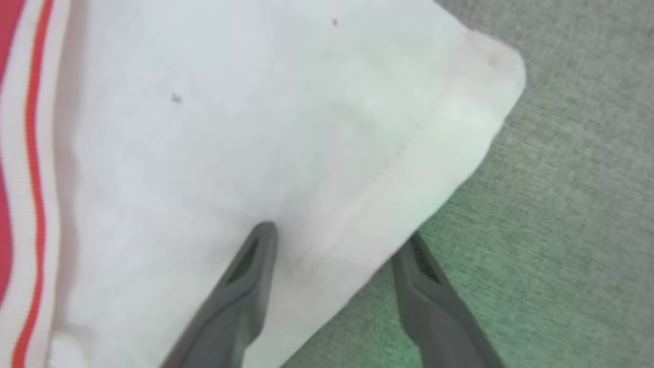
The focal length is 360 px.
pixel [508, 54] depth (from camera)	9 cm
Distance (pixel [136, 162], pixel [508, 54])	10 cm
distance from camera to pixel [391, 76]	9 cm
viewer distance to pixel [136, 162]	10 cm
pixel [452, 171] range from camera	9 cm
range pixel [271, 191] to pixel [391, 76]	4 cm
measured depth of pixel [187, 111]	10 cm
